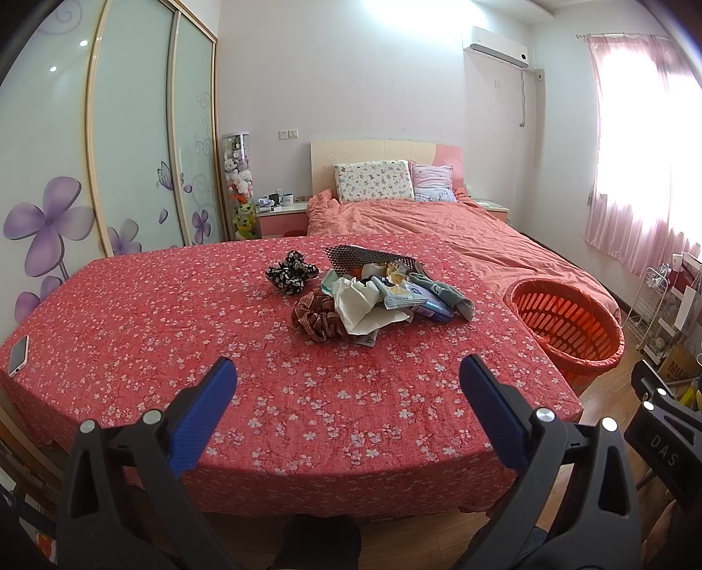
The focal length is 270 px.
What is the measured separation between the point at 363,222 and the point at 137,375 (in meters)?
1.51

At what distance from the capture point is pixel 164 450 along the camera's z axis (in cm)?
5.4

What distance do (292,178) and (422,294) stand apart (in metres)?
2.23

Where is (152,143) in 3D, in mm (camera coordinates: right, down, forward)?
(-1115, -810, 1052)

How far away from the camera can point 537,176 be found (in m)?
2.38

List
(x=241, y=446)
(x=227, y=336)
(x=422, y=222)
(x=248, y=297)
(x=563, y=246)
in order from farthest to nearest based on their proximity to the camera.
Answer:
1. (x=563, y=246)
2. (x=422, y=222)
3. (x=248, y=297)
4. (x=227, y=336)
5. (x=241, y=446)

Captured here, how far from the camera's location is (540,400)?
0.724 feet

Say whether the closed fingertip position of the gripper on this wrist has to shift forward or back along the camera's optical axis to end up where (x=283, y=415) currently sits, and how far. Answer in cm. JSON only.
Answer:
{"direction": "forward", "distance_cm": 9.9}

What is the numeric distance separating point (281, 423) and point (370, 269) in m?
0.26

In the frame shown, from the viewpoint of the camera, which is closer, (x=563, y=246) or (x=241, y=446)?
(x=241, y=446)

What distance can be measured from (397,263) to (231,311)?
0.27 m

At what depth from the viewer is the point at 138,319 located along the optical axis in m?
0.35

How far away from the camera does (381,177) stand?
6.953ft

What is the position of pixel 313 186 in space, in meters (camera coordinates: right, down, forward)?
(-0.312, -0.865, 2.208)

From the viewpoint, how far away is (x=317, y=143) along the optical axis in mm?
2084

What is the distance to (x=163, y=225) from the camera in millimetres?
1288

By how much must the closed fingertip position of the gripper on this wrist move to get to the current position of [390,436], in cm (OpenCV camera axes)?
(3.6, 9.7, 8.0)

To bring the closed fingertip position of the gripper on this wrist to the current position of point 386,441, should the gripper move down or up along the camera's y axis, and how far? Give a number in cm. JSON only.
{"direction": "down", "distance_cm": 10.0}

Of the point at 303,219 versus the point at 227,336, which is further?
the point at 303,219

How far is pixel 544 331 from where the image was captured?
1.648ft

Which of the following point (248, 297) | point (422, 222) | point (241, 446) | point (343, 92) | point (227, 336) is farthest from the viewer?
point (343, 92)

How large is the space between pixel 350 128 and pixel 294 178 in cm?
68.1

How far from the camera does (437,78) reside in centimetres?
191.2

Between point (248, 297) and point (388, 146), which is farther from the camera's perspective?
point (388, 146)

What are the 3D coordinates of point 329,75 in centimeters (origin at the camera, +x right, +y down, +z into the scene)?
(-17.4, -185.6, 183.4)

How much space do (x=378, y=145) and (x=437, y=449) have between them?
240.1 centimetres

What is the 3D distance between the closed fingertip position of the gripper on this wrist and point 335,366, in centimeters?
16.7
